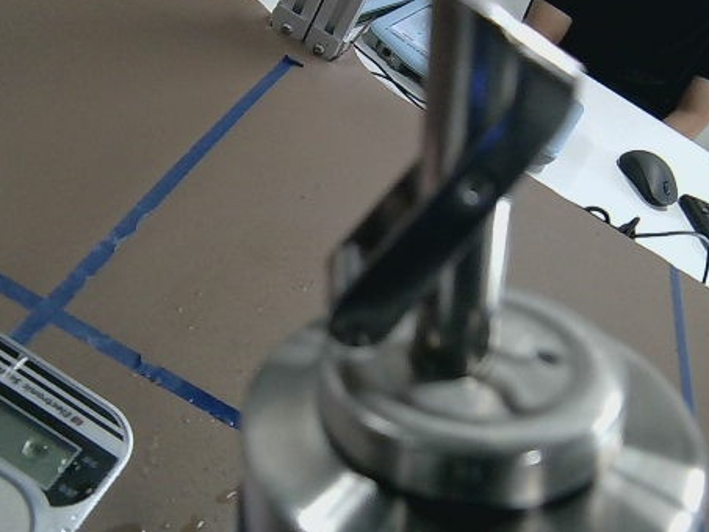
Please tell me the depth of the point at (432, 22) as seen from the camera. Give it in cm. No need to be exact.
approx. 13 centimeters
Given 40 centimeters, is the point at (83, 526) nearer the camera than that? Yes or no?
yes
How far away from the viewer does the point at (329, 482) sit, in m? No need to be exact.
approx. 0.14 meters
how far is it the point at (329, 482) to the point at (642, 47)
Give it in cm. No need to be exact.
approx. 153 centimeters
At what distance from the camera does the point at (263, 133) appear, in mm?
approx. 523 millimeters
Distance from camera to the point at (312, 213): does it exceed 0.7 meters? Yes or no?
no
